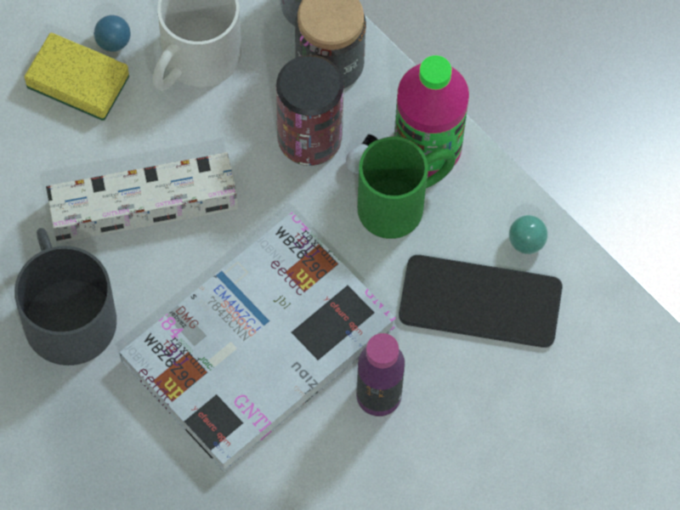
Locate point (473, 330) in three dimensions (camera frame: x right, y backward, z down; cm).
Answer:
(13.1, -239.4, 7.4)

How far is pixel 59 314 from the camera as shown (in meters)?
2.40

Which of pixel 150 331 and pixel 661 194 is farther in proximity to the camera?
pixel 661 194

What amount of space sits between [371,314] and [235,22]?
0.32 metres

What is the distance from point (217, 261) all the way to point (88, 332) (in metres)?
0.17

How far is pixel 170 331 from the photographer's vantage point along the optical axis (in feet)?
7.78

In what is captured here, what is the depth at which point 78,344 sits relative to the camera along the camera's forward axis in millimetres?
2337

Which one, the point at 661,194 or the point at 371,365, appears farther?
the point at 661,194

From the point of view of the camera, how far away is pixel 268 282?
2392mm

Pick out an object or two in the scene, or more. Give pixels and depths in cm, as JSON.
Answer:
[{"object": "can", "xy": [309, 110], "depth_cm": 235.9}, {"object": "bottle", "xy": [433, 108], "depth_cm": 234.9}]

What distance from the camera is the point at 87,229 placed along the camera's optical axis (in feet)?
7.94

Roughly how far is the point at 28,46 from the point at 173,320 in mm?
352

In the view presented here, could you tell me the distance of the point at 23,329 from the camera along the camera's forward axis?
2.38m

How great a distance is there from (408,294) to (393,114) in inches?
7.96

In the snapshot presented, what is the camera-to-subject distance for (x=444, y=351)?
94.24 inches

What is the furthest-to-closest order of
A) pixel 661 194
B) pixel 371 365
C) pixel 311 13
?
pixel 661 194 → pixel 311 13 → pixel 371 365

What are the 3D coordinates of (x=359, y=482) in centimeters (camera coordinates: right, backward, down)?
(1.9, -234.0, 21.7)

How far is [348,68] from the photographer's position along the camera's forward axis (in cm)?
246.1
